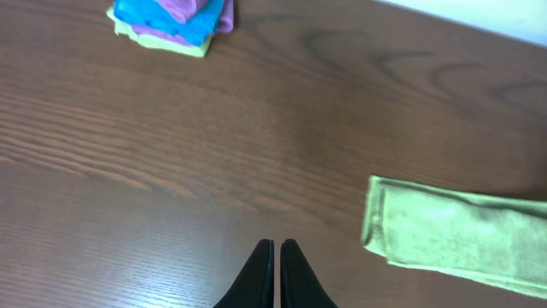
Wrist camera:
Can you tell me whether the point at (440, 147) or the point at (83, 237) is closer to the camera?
The point at (83, 237).

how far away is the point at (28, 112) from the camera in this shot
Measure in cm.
Around 33.9 centimeters.

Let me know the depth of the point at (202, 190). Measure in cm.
Around 34.8 centimeters.

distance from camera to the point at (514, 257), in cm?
Around 37.7 centimeters.

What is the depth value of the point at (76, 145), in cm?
Around 33.9 centimeters.

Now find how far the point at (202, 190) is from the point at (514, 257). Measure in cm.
Around 43.1 centimeters.

